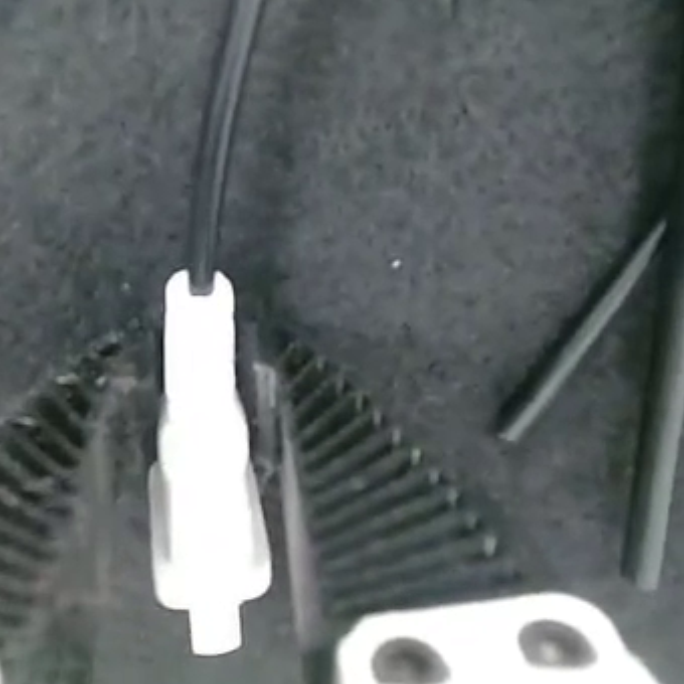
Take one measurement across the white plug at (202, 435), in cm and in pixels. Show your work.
Physical span ≈ 4.4 cm
Edges: (193, 295), (217, 655)
Apparent span = √((217 − 193)² + (655 − 295)²) = 361 px
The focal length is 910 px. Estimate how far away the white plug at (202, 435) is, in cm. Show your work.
Depth = focal length × physical span ÷ apparent span = 910 × 4.4 ÷ 361 = 11.1 cm
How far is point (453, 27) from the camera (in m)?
0.10
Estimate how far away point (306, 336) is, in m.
0.12
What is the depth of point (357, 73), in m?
0.10
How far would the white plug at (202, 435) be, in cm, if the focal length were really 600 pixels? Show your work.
Depth = focal length × physical span ÷ apparent span = 600 × 4.4 ÷ 361 = 7.3 cm
